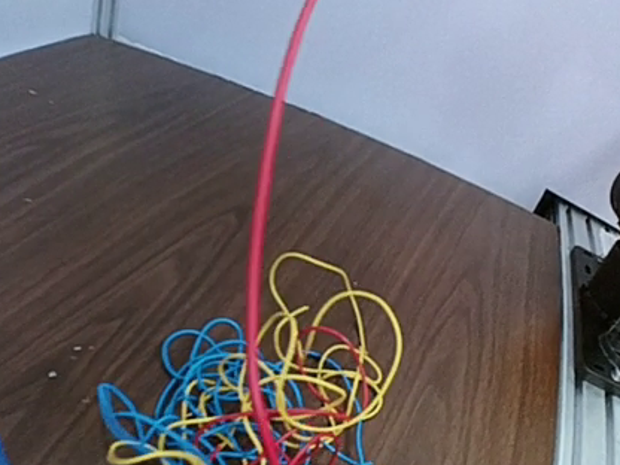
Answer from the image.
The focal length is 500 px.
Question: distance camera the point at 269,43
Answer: 64.7 cm

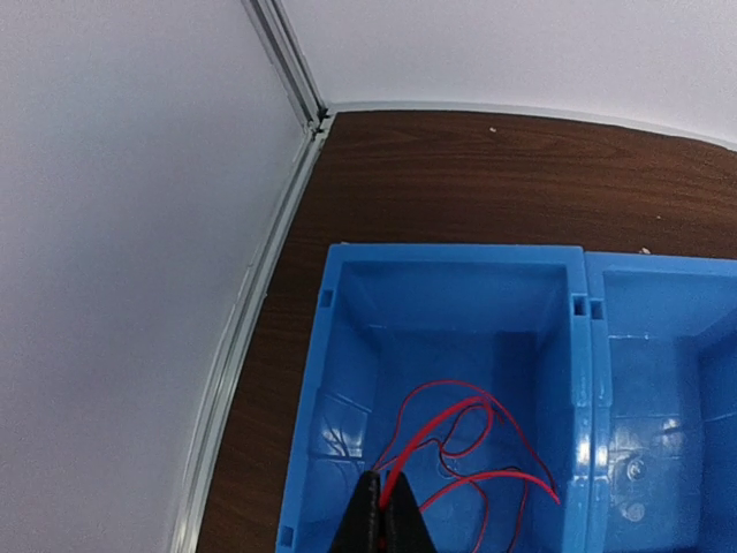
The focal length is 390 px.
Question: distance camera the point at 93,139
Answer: 21.9 cm

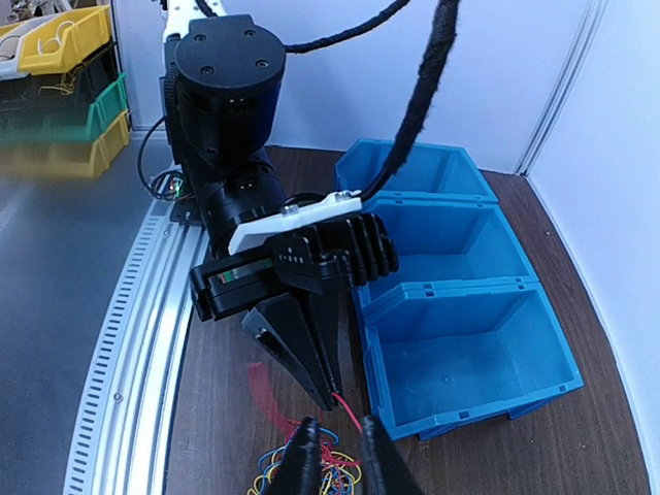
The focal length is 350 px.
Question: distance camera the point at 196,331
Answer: 42.9 cm

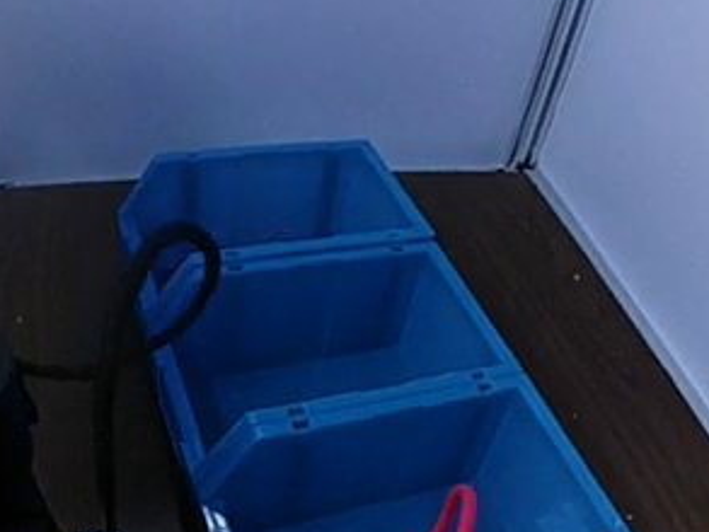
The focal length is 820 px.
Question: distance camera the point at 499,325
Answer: 78.5 cm

